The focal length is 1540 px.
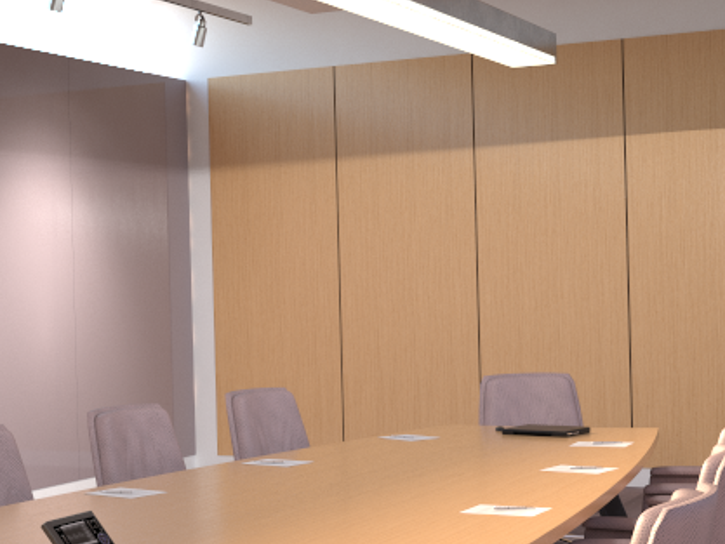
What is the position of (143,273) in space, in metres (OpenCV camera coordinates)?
(-1.62, 0.01, 11.33)

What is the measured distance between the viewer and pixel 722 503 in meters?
4.17

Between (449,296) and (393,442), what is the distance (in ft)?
14.8

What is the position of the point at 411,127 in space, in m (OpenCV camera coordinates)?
(0.35, -1.04, 11.17)

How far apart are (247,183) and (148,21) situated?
1568mm

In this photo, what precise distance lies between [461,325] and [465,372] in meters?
0.34

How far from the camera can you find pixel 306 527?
435 cm

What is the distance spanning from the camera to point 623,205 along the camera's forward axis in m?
10.5

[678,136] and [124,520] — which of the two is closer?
[124,520]

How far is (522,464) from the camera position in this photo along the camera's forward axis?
18.7ft

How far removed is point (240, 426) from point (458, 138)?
4.56 meters

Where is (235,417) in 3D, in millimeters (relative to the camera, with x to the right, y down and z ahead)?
(-574, 660, 6949)

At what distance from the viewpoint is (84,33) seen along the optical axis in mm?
11301

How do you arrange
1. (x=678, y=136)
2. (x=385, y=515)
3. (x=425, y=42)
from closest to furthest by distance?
(x=385, y=515), (x=678, y=136), (x=425, y=42)

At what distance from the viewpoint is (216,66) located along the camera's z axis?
11.8 meters

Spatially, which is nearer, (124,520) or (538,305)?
(124,520)

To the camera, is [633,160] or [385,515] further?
[633,160]

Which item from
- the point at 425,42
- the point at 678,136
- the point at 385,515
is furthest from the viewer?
the point at 425,42

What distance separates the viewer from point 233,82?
1178 centimetres

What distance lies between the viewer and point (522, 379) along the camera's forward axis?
7806 millimetres

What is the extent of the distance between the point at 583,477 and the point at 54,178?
19.5 ft

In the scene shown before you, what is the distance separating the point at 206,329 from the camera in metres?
11.9

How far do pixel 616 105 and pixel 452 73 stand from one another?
122cm
